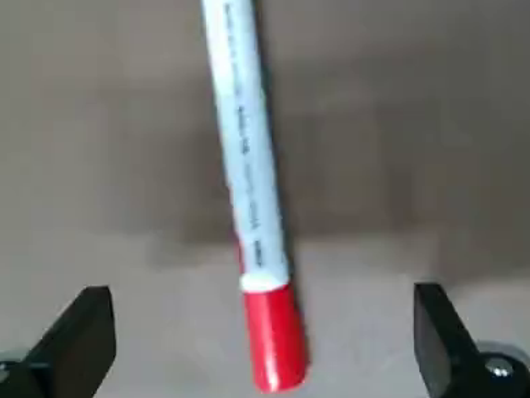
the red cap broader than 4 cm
nope

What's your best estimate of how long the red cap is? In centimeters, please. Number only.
2.9

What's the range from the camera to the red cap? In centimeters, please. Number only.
15.6

